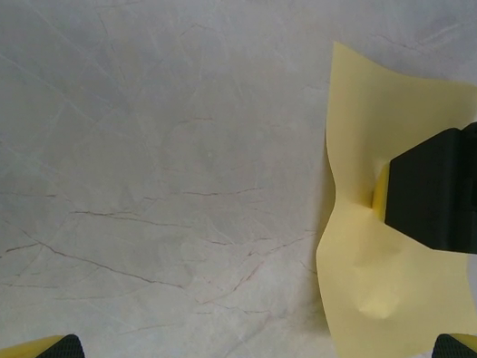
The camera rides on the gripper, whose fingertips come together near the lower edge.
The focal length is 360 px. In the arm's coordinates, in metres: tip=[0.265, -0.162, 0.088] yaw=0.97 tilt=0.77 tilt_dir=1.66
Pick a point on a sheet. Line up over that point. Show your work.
Sheet: pixel (394, 300)
Going straight down, the gripper lands at: (152, 303)
Error right in the image ≈ 0.173 m
Error up in the image ≈ -0.023 m
Image right, in the arm's axes = (cos(yaw), sin(yaw)) = (cos(0.97), sin(0.97)) = (0.565, 0.825)
Image up, in the arm's axes = (-sin(yaw), cos(yaw)) = (-0.825, 0.565)
Move = error right * image right + error up * image up = 0.173 * (0.565, 0.825) + (-0.023) * (-0.825, 0.565) = (0.117, 0.130) m
Goal = tip + move = (0.265, -0.162) + (0.117, 0.130) = (0.382, -0.032) m
Distance to move = sqrt(0.117^2 + 0.130^2) = 0.175 m
Lined up to begin with (within 0.02 m)? 0.175 >= 0.02, so no
